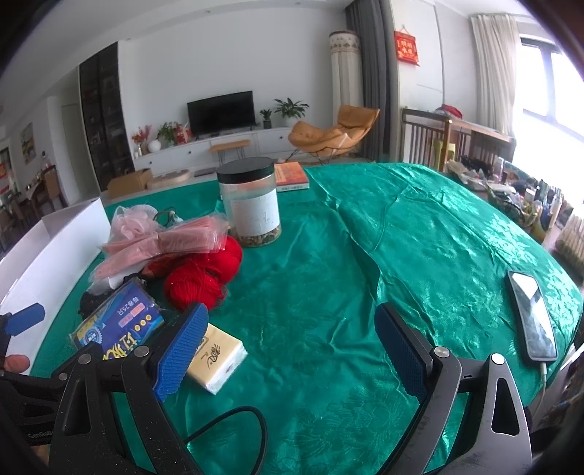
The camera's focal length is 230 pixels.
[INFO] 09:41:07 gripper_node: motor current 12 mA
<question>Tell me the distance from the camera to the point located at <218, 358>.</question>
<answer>17.8 centimeters</answer>
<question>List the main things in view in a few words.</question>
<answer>cylinder, packets, phone, chair, screen, plants</answer>
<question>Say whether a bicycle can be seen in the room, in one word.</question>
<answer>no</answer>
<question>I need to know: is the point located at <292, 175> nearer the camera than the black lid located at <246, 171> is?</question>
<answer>No</answer>
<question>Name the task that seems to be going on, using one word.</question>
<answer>sorting</answer>
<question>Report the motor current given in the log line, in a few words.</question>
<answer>12 mA</answer>
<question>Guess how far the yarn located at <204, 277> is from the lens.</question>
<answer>24.0 centimeters</answer>
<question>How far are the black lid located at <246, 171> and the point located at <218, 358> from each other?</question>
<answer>24.1 centimeters</answer>
